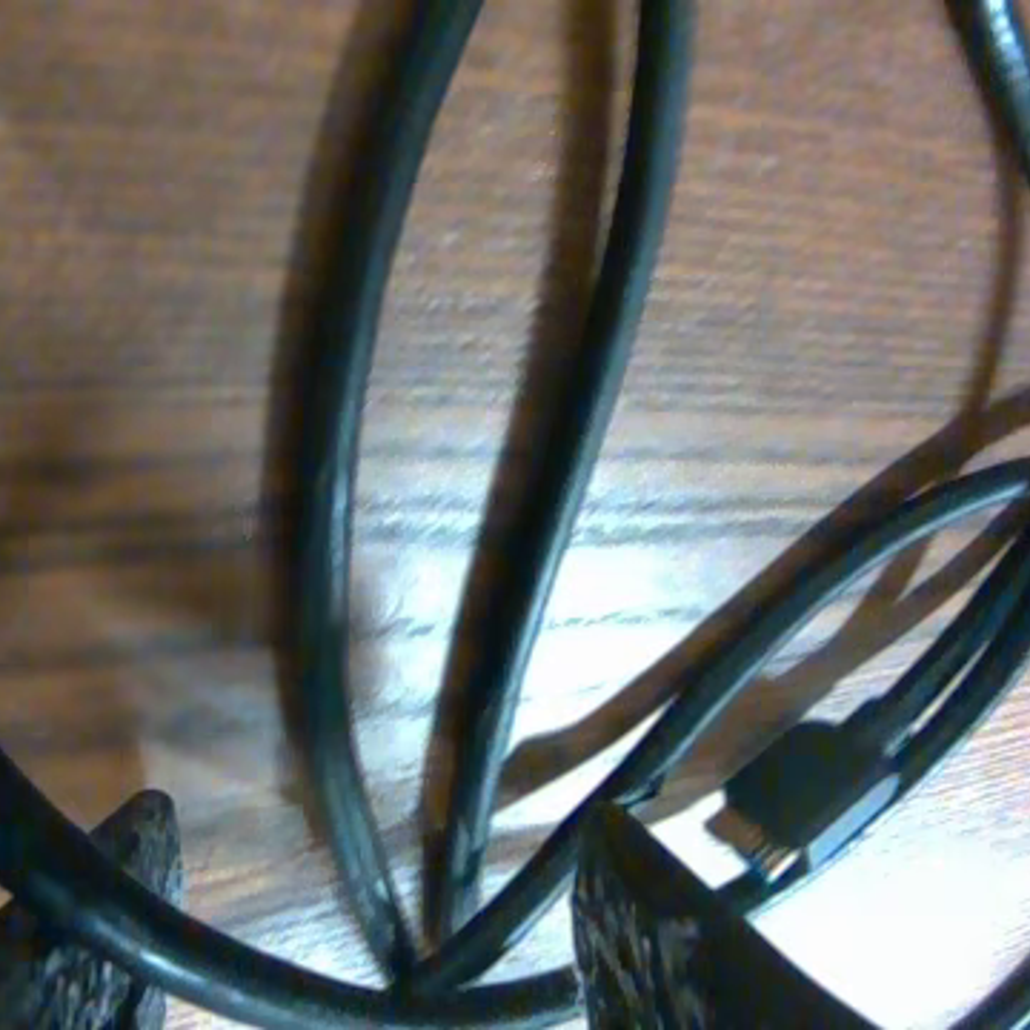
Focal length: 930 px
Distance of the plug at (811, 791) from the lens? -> About 13.2 cm
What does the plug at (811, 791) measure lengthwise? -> About 2.5 cm
